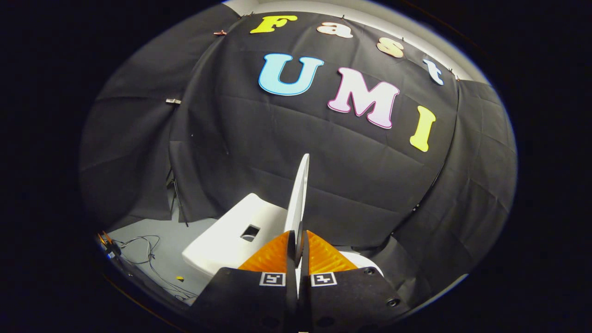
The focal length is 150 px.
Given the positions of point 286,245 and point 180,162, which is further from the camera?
point 180,162

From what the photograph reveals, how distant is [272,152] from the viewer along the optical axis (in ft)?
2.408

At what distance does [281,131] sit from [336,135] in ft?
0.870

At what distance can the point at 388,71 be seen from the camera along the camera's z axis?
0.559m

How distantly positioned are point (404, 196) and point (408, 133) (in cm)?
42.6

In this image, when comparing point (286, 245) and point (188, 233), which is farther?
point (188, 233)

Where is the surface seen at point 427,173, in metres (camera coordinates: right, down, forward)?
(0.802, 0.005, 0.709)

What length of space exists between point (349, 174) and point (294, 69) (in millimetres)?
692

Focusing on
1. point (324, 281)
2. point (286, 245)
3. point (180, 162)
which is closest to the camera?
point (324, 281)

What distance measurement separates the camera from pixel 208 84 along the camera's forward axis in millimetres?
641

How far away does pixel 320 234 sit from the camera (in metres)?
0.859

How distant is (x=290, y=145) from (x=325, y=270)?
685 millimetres

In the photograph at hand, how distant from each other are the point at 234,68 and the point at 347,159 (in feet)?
2.893

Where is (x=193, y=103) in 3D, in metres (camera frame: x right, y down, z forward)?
(-0.666, -0.498, 0.673)

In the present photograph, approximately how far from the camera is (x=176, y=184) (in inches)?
32.09

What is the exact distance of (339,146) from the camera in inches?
27.71

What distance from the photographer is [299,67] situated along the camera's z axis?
60.6 cm

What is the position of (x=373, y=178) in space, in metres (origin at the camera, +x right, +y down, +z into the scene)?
(0.383, 0.032, 0.735)

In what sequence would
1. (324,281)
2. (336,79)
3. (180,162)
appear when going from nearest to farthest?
(324,281), (336,79), (180,162)

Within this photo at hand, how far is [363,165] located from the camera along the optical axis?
2.361 ft

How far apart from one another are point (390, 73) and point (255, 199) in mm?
1002

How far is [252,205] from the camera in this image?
1.387 feet

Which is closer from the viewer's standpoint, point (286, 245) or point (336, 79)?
point (286, 245)
